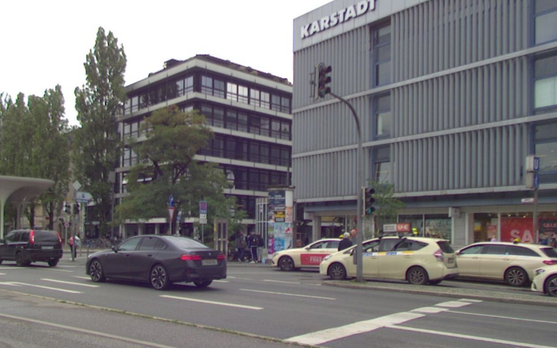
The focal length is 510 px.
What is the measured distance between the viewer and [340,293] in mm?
12941

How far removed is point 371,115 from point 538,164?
648 inches

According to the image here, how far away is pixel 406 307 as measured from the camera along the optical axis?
10.7m

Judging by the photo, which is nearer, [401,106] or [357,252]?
[357,252]

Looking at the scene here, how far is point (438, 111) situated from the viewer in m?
37.7

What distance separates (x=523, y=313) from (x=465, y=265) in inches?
361

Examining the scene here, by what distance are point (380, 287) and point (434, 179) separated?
23103 mm

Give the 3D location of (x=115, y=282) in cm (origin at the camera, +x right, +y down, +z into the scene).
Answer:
(-483, 310, 1447)

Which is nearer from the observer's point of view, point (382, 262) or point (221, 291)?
point (221, 291)

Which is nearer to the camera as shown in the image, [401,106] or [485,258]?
[485,258]

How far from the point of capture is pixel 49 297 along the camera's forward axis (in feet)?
31.9

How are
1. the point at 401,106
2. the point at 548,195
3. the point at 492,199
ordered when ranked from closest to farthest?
1. the point at 548,195
2. the point at 492,199
3. the point at 401,106

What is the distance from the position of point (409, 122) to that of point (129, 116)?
4266cm

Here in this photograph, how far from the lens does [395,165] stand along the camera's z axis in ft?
127

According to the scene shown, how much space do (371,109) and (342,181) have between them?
588 centimetres

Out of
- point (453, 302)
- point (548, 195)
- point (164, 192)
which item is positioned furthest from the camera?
point (548, 195)

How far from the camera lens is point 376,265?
1738cm

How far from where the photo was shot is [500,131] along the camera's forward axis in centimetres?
3419

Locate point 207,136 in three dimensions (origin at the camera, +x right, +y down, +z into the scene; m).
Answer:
(-4.24, -2.12, 29.83)

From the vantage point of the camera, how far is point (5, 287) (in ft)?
37.5

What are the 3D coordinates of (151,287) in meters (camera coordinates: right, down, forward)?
(-3.45, 2.99, 13.36)

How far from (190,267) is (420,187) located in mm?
27478

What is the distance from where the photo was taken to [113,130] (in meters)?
65.9
